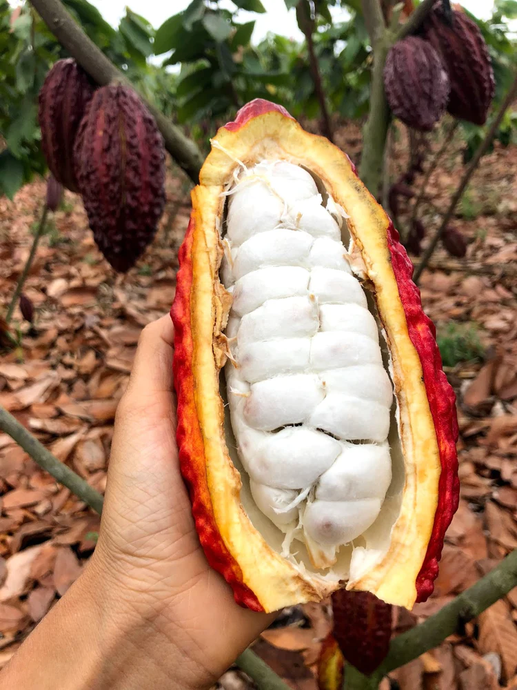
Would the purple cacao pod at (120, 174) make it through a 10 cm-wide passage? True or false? True.
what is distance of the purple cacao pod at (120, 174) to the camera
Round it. 78 cm.
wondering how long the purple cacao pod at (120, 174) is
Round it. 18 cm.
